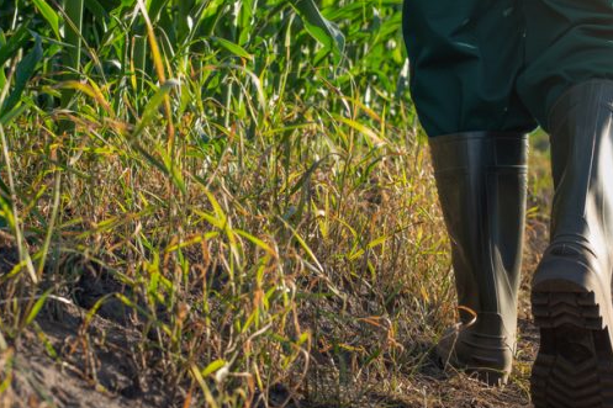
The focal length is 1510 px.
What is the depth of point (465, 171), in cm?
219.6
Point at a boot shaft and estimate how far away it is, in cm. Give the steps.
Location: (595, 168)
Endpoints: (585, 257), (602, 79)
Size in the image = √((602 - 585)² + (257 - 79)²) = 179 px
Physical size ≈ 24.0 cm
Depth = focal length × physical size / size in the image = 1510 × 24.0 / 179 = 202.5 cm
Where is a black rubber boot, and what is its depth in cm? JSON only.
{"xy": [586, 257], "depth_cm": 191.1}
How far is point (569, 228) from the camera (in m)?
1.961
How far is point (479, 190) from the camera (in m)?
2.187
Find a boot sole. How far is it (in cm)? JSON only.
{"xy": [575, 350], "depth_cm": 191.4}
